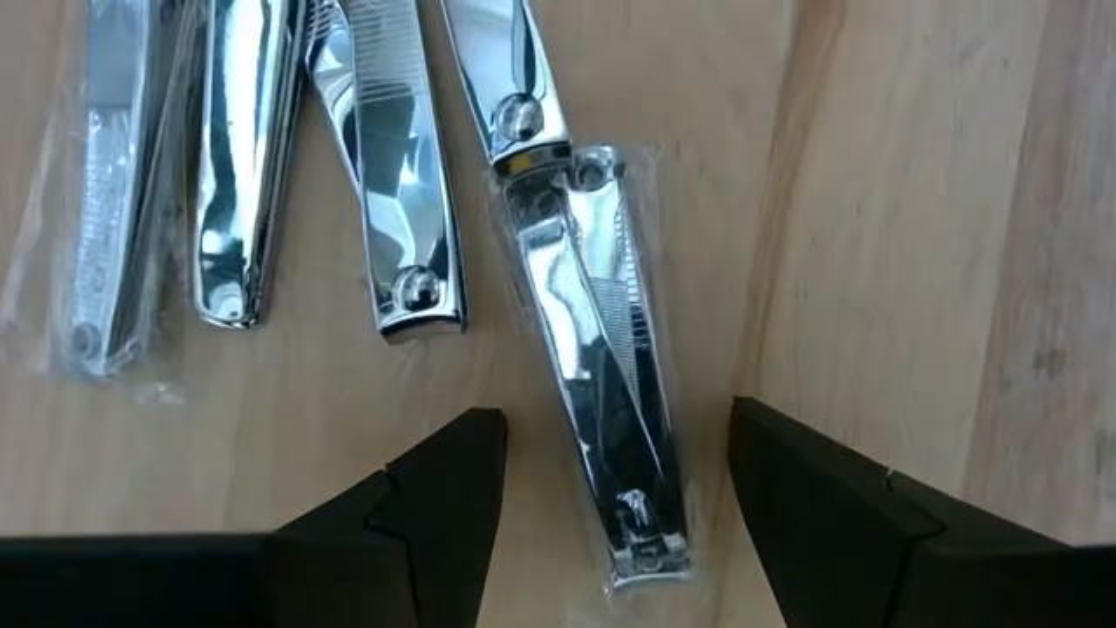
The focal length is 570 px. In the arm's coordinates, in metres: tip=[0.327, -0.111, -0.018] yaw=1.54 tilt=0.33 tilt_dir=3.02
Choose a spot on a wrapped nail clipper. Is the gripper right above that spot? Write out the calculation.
Wrapped nail clipper: pixel (593, 365)
Spot straight below the gripper: (615, 418)
Gap right in the image ≈ -0.004 m
Gap up in the image ≈ 0.012 m
Image right, in the arm's axes = (cos(yaw), sin(yaw)) = (cos(1.54), sin(1.54)) = (0.031, 1.000)
Image up, in the arm's axes = (-sin(yaw), cos(yaw)) = (-1.000, 0.031)
Move = gap right · image right + gap up · image up = -0.004 · (0.031, 1.000) + 0.012 · (-1.000, 0.031) = (-0.012, -0.004) m
Goal = tip + move = (0.327, -0.111) + (-0.012, -0.004) = (0.315, -0.115) m
Distance to move = √((-0.012)² + (-0.004)²) = 0.013 m
Lined up (within 0.02 m)? 0.013 < 0.02, so yes
